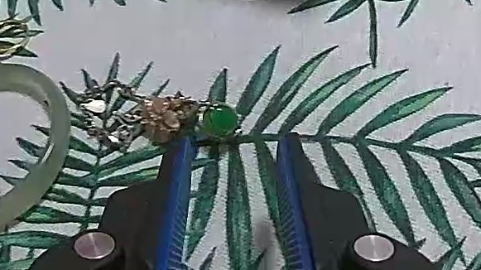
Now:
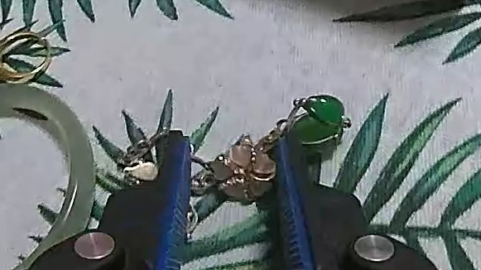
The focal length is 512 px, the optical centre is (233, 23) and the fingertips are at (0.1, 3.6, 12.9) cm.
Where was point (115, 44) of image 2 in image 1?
[77, 25]
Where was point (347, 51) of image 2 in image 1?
[249, 19]
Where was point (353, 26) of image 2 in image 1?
[255, 1]
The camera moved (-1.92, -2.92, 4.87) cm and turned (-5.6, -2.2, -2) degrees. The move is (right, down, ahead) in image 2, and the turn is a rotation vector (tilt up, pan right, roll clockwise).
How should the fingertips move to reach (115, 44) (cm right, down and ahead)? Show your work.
In image 1: (77, 25)
Lens distortion: small
With the camera's turn undone = (77, 25) rotated by (5.6, 2.2, 2) degrees = (98, -30)
Disparity in y = -30 - 44 = -74 px
Pixels from centre = -30 - 23 = -53 px
Depth = (focal length * move down - pixels from centre * move ahead) / disparity = (512 * (-2.92) - (-53) * 4.87) / (-74) = (-1495.04 - (-258.11)) / (-74) = -1236.93 / (-74) = 16.7 cm
Right of the camera = (x - centre x) * depth / focal length = (115 - 233) * 16.7 / 512 = -3.8 cm
Down from the camera = (y - centre y) * depth / focal length = (44 - 23) * 16.7 / 512 = 0.7 cm
Offset = (right, down, depth) - fingertips = (-3.8, 0.7, 16.7) - (0.1, 3.6, 12.9) = (-3.9, -2.9, 3.8) cm
Is that point where the fingertips would close? no
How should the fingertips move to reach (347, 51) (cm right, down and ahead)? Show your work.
In image 1: (249, 19)
Lens distortion: small
With the camera's turn undone = (249, 19) rotated by (5.6, 2.2, 2) degrees = (270, -30)
Disparity in y = -30 - 51 = -81 px
Pixels from centre = -30 - 23 = -53 px
Depth = (focal length * move down - pixels from centre * move ahead) / disparity = (512 * (-2.92) - (-53) * 4.87) / (-81) = (-1495.04 - (-258.11)) / (-81) = -1236.93 / (-81) = 15.3 cm
Right of the camera = (x - centre x) * depth / focal length = (347 - 233) * 15.3 / 512 = 3.4 cm
Down from the camera = (y - centre y) * depth / focal length = (51 - 23) * 15.3 / 512 = 0.8 cm
Offset = (right, down, depth) - fingertips = (3.4, 0.8, 15.3) - (0.1, 3.6, 12.9) = (3.3, -2.8, 2.4) cm
Is that point where the fingertips would close? no
